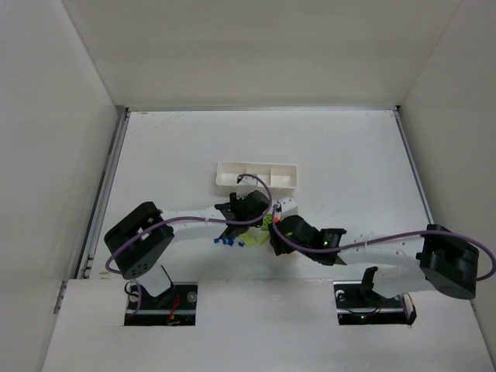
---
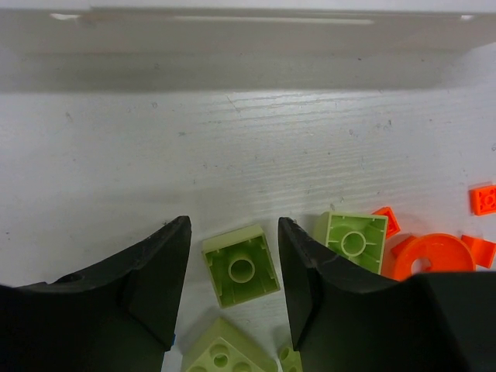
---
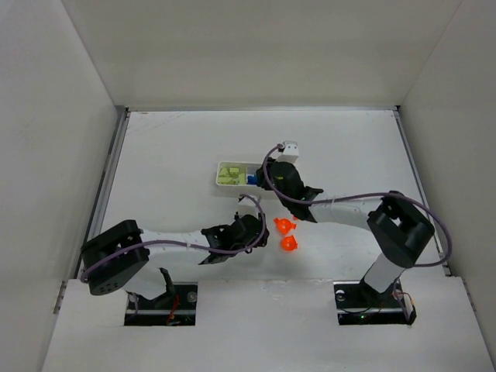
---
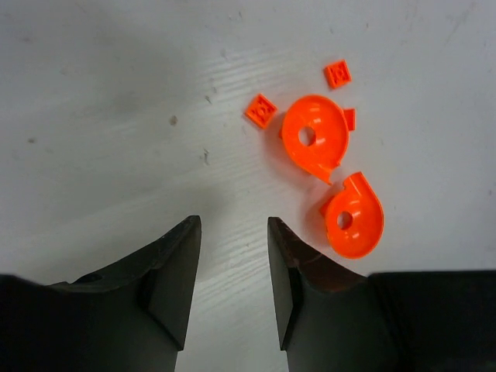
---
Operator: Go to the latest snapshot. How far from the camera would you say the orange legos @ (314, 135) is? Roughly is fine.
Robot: 8 inches.
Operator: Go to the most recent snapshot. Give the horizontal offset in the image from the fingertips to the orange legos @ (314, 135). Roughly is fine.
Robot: Right: 2 inches.
